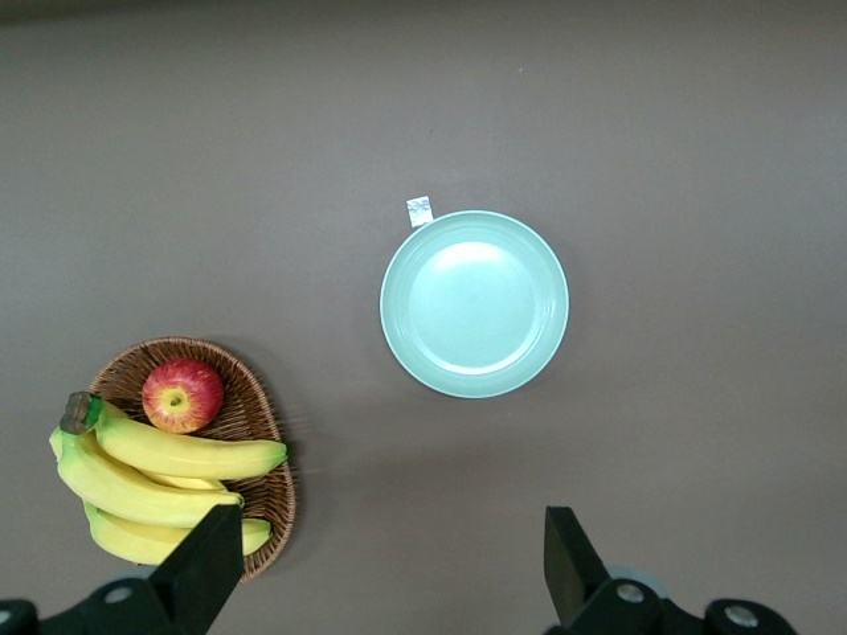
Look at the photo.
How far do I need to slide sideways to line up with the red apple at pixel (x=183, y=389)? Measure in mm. From here, 227 millimeters to the left.
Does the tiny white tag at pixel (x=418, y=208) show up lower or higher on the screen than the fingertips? The tiny white tag at pixel (x=418, y=208) is higher in the photo.
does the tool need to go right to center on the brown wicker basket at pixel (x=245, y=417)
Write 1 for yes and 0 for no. 0
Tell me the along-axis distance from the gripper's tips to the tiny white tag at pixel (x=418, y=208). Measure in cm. About 40.4 centimeters, forward only.
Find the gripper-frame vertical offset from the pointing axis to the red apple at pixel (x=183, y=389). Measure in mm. The up/down move of the end effector in its own frame that lines it up with the red apple at pixel (x=183, y=389) is 31 millimeters down.
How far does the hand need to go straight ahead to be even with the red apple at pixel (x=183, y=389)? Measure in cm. 32.9 centimeters in the pointing direction.
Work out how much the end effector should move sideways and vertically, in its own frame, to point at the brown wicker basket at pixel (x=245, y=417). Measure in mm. To line the gripper up with the brown wicker basket at pixel (x=245, y=417) in its own frame, it should move 188 millimeters to the left and 74 millimeters down.
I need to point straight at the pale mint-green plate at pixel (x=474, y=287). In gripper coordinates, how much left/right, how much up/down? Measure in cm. Go 6.0 centimeters to the right and 6.6 centimeters up.
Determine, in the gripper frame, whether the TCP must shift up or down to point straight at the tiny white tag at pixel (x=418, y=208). In the end effector's frame, the vertical direction toward the tiny white tag at pixel (x=418, y=208) is up.
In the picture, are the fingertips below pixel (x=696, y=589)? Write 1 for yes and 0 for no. 0.
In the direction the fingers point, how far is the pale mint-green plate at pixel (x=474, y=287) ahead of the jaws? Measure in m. Around 0.397 meters forward.
